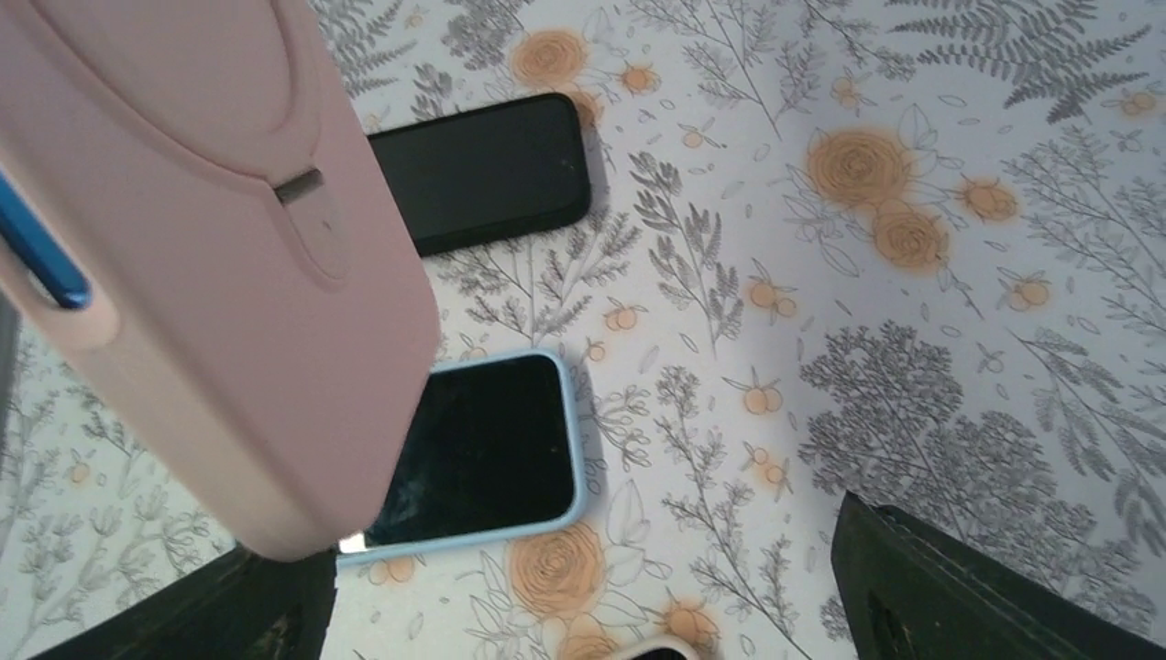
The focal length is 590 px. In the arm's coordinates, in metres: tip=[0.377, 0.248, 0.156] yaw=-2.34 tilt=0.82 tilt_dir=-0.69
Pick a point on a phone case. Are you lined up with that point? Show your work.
Phone case: pixel (406, 549)
Spot straight below the gripper: (634, 559)
Offset right in the image ≈ -0.090 m
Offset up in the image ≈ 0.003 m
Image right, in the arm's axes = (cos(yaw), sin(yaw)) = (cos(-2.34), sin(-2.34)) = (-0.696, -0.718)
Image up, in the arm's axes = (-sin(yaw), cos(yaw)) = (0.718, -0.696)
Move = offset right * image right + offset up * image up = -0.090 * (-0.696, -0.718) + 0.003 * (0.718, -0.696) = (0.065, 0.063) m
Target = tip + move = (0.377, 0.248) + (0.065, 0.063) = (0.442, 0.311) m
Distance to move = sqrt(0.065^2 + 0.063^2) = 0.091 m
Lined up (within 0.02 m)? 0.091 >= 0.02, so no
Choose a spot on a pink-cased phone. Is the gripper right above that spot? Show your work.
Pink-cased phone: pixel (187, 164)
Spot straight below the gripper: (634, 559)
Offset right in the image ≈ -0.047 m
Offset up in the image ≈ 0.042 m
Image right, in the arm's axes = (cos(yaw), sin(yaw)) = (cos(-2.34), sin(-2.34)) = (-0.696, -0.718)
Image up, in the arm's axes = (-sin(yaw), cos(yaw)) = (0.718, -0.696)
Move = offset right * image right + offset up * image up = -0.047 * (-0.696, -0.718) + 0.042 * (0.718, -0.696) = (0.063, 0.005) m
Target = tip + move = (0.377, 0.248) + (0.063, 0.005) = (0.440, 0.253) m
Distance to move = sqrt(0.063^2 + 0.005^2) = 0.063 m
Lined up (within 0.02 m)? 0.063 >= 0.02, so no
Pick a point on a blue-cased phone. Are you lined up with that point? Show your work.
Blue-cased phone: pixel (487, 487)
Spot straight below the gripper: (634, 559)
Offset right in the image ≈ -0.058 m
Offset up in the image ≈ 0.026 m
Image right, in the arm's axes = (cos(yaw), sin(yaw)) = (cos(-2.34), sin(-2.34)) = (-0.696, -0.718)
Image up, in the arm's axes = (-sin(yaw), cos(yaw)) = (0.718, -0.696)
Move = offset right * image right + offset up * image up = -0.058 * (-0.696, -0.718) + 0.026 * (0.718, -0.696) = (0.059, 0.024) m
Target = tip + move = (0.377, 0.248) + (0.059, 0.024) = (0.436, 0.272) m
Distance to move = sqrt(0.059^2 + 0.024^2) = 0.064 m
Lined up (within 0.02 m)? 0.064 >= 0.02, so no
